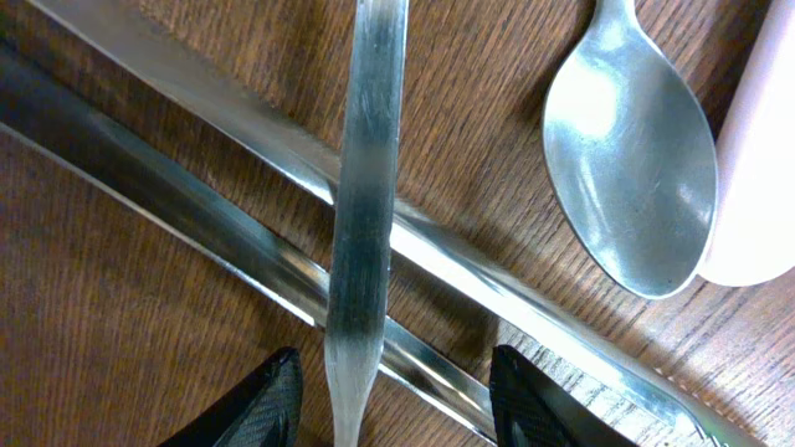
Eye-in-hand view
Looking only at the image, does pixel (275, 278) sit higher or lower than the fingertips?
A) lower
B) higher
B
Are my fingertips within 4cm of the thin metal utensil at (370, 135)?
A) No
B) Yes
A
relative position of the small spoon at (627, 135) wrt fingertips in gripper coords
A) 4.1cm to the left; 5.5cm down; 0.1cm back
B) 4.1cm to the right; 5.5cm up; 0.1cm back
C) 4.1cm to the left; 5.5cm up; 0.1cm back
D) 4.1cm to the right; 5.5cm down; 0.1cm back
B
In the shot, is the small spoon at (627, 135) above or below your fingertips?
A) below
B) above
B
